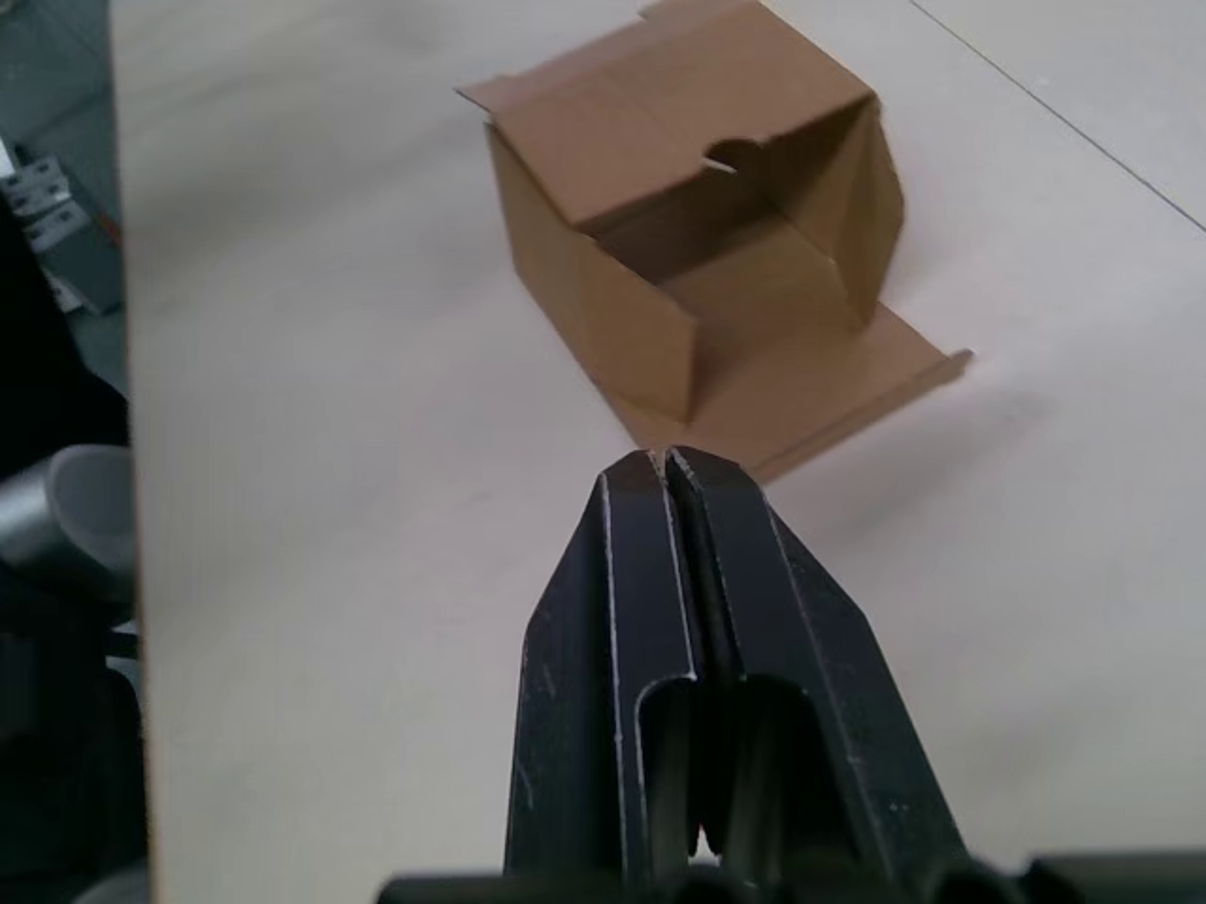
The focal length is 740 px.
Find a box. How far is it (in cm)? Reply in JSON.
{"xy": [675, 136], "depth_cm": 21.6}
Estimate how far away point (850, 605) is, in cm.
6.8
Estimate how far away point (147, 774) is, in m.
0.23
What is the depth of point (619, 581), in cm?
6.6
